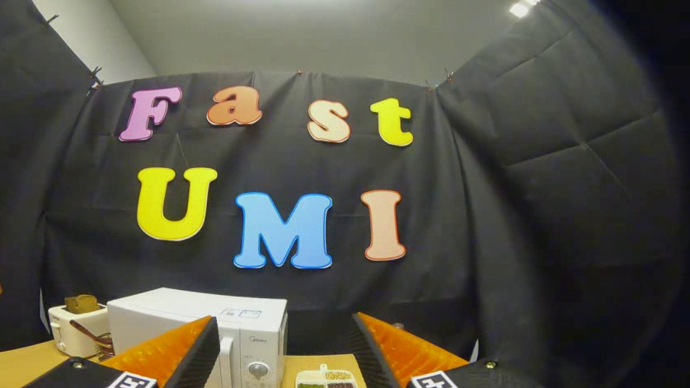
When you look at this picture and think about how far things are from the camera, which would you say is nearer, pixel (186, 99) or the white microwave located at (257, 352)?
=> the white microwave located at (257, 352)
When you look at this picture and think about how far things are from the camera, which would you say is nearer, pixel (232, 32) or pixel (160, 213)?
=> pixel (160, 213)
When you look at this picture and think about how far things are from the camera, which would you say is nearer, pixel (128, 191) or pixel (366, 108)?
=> pixel (128, 191)
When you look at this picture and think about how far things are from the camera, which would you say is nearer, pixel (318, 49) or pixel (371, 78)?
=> pixel (371, 78)
